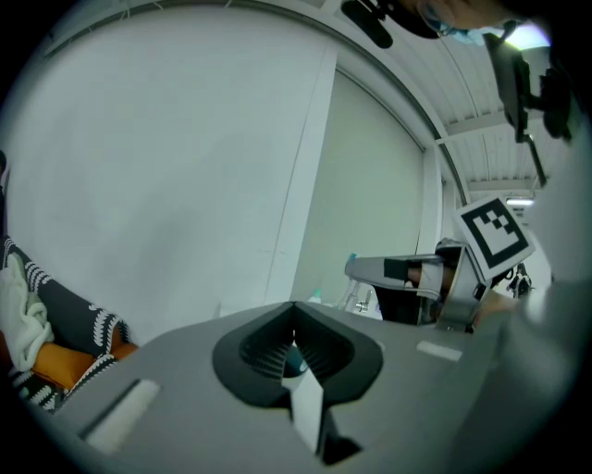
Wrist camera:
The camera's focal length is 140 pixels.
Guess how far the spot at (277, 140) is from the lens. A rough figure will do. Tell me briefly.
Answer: The camera is separated from the spot at (277, 140) by 45cm.
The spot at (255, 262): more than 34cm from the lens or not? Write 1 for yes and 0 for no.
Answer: 1
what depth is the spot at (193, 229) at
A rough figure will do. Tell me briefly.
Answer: Looking through the camera, the spot at (193, 229) is about 37cm away.
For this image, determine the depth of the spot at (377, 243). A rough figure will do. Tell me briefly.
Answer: The camera is separated from the spot at (377, 243) by 96cm.
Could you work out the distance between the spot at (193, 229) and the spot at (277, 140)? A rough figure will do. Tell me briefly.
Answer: The distance of the spot at (193, 229) from the spot at (277, 140) is about 42cm.
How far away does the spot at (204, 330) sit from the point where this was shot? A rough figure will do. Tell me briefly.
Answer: The distance between the lens and the spot at (204, 330) is 6cm.
